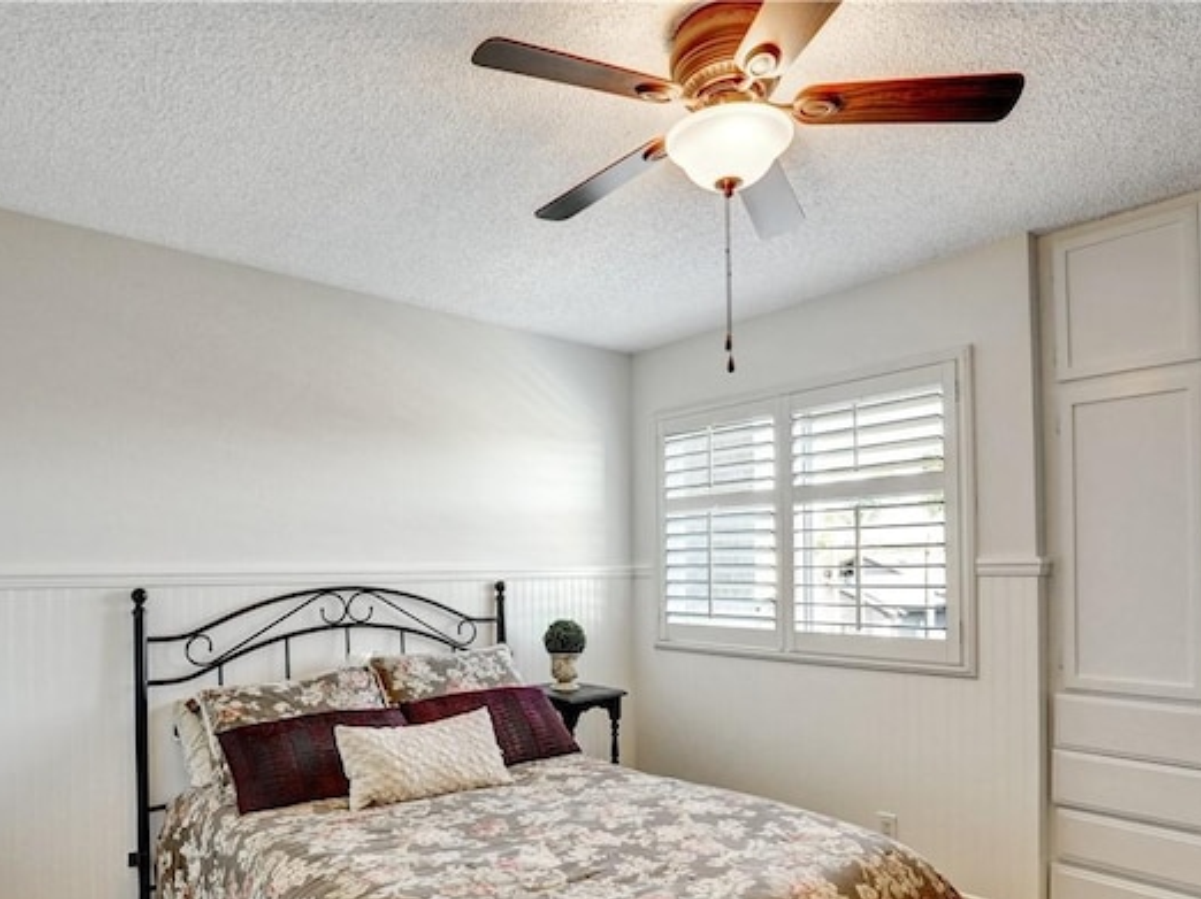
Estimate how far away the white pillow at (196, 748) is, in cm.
273.4
